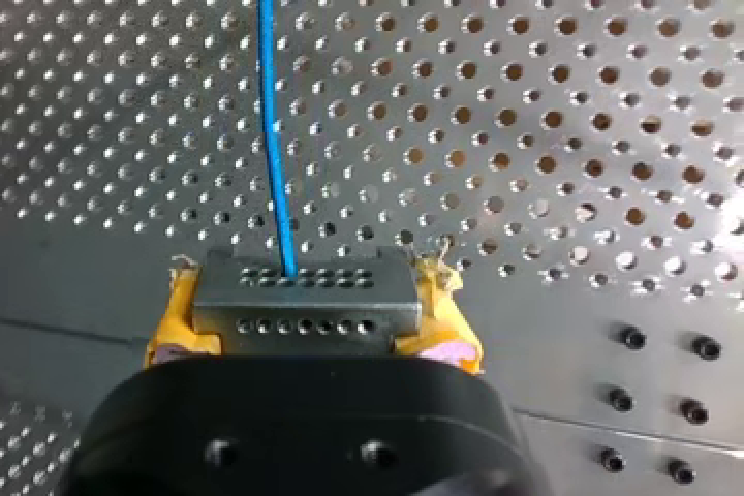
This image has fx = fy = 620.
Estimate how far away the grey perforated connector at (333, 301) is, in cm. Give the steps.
Physical size ≈ 4.2 cm
Endpoints: (195, 301), (418, 301)
Apparent size = 418 - 195 = 223 px
Distance from the camera = focal length * physical size / apparent size = 620 * 4.2 / 223 = 11.7 cm
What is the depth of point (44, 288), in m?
0.380
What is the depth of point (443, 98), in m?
0.294
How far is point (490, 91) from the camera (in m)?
0.288
